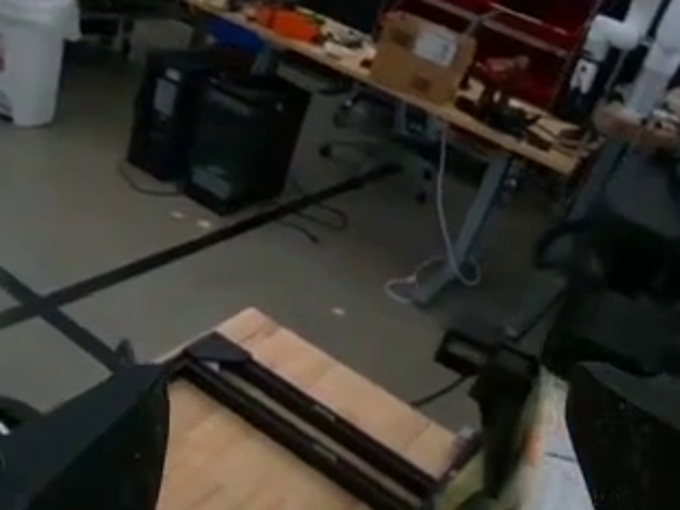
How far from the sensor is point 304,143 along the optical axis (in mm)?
4054

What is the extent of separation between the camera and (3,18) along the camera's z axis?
2.98m

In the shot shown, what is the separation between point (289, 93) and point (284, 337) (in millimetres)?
2370

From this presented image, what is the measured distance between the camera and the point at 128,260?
8.456 ft

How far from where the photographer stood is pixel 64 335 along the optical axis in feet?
6.97

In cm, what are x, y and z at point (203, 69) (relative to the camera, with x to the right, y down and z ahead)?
(-59.2, -80.1, 307.6)

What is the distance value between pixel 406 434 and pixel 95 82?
11.999 feet

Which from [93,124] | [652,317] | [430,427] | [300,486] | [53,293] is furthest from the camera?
[93,124]

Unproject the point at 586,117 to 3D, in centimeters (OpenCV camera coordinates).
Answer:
(90.5, -50.5, 266.8)

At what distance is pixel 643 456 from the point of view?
3.43 inches

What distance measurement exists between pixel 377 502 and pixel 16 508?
71.4 centimetres

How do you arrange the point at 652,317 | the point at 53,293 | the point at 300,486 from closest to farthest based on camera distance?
the point at 652,317
the point at 300,486
the point at 53,293

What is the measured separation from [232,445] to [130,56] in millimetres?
4141

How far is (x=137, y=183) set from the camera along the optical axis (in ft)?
10.21

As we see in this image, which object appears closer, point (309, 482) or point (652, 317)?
point (652, 317)

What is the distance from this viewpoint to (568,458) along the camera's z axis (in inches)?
14.61

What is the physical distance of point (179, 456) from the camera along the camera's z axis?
0.71 meters

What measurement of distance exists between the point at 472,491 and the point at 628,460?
399 millimetres

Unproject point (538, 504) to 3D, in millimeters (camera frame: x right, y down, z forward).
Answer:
(95, 121, 343)

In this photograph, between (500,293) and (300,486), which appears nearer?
(300,486)

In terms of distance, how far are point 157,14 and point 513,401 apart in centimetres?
394.3

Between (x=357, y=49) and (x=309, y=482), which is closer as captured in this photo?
(x=309, y=482)

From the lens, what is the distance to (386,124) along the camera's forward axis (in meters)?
4.20
